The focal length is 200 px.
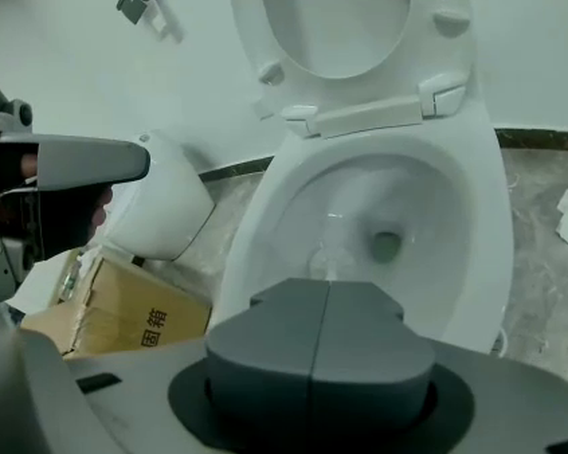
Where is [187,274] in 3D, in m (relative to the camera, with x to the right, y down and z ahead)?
(-0.526, 0.255, 1.071)

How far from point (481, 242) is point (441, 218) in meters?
0.17

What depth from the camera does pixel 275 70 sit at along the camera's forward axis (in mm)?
297

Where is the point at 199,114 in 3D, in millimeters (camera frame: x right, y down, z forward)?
(-472, -589, 997)

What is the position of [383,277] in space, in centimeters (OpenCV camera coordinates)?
(21.0, 11.1, 39.4)

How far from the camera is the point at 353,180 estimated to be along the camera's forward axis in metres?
0.39

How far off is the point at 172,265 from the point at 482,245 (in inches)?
55.92

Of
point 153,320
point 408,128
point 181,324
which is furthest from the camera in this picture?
point 181,324

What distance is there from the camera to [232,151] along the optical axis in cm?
116.7

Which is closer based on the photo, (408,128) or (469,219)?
(469,219)

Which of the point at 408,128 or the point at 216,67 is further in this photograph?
the point at 216,67

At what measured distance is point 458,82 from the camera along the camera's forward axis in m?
0.17

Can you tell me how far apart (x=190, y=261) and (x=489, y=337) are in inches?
48.82

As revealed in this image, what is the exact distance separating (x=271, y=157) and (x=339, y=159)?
31.45 inches

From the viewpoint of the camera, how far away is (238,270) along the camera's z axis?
269 millimetres

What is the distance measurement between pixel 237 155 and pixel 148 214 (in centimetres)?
58.6

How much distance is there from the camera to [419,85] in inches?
8.31

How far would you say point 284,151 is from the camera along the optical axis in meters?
0.40

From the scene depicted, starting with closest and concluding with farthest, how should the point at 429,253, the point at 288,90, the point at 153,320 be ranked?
1. the point at 429,253
2. the point at 288,90
3. the point at 153,320

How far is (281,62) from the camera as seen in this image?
283mm

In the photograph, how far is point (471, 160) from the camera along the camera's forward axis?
6.53 inches

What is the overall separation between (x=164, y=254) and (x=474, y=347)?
136.5 cm
